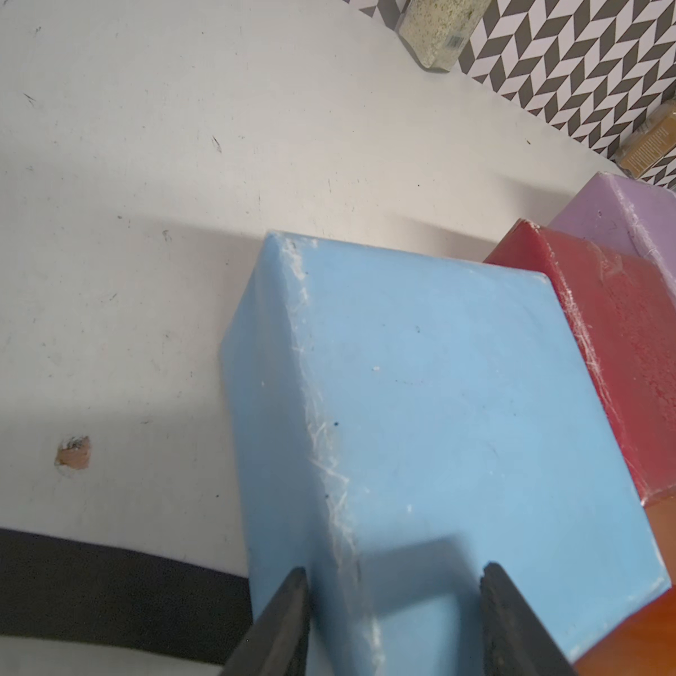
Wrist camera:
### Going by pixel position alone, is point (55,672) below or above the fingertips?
Point (55,672) appears below the fingertips in the image.

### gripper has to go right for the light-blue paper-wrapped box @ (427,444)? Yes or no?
yes

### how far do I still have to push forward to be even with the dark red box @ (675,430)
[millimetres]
Around 94 mm to go.

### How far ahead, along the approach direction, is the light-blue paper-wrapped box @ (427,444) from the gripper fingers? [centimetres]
About 2.7 cm.

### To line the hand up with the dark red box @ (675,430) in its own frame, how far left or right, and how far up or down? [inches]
It's 6.3 in to the right and 1.3 in down.

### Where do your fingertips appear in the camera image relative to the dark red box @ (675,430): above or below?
The fingertips appear below the dark red box @ (675,430) in the camera image.

